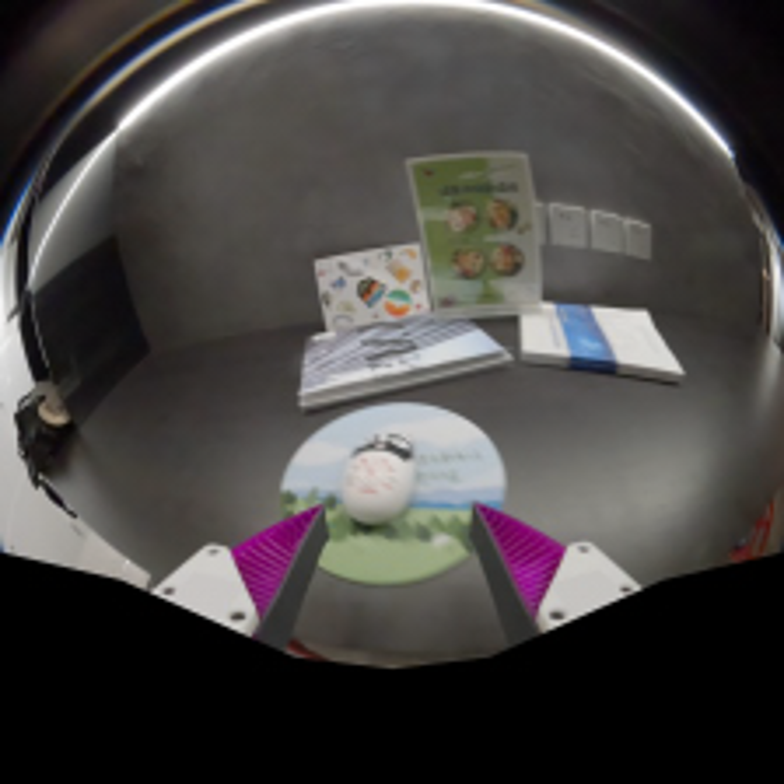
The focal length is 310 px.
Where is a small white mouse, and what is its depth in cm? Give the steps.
Location: (379, 474)
Opposite edges: (344, 479), (414, 479)
Apparent span = 414 - 344 = 70 px
Real span ≈ 5.9 cm
Depth = focal length × real span / apparent span = 310 × 5.9 / 70 = 26.1 cm
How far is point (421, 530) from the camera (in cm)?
23.4
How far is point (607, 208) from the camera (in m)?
0.439
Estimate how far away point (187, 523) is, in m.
0.255
